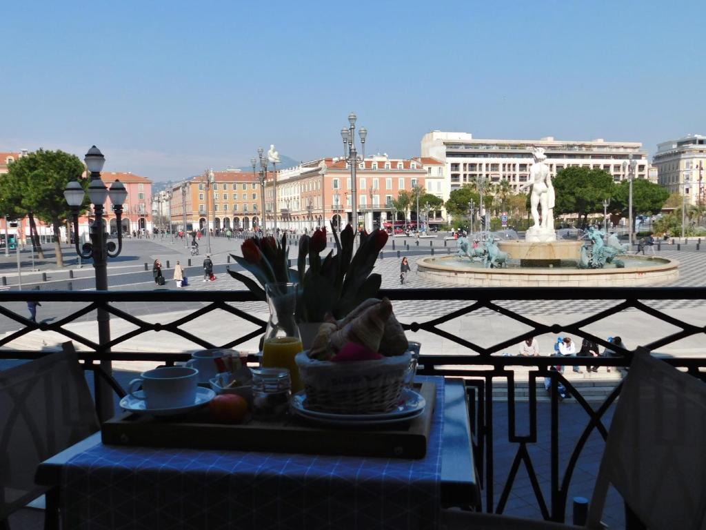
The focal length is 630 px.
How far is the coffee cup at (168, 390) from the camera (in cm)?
149.1
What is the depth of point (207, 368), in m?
1.817
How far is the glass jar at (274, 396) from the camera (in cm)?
150.1
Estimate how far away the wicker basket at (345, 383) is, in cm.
138.2
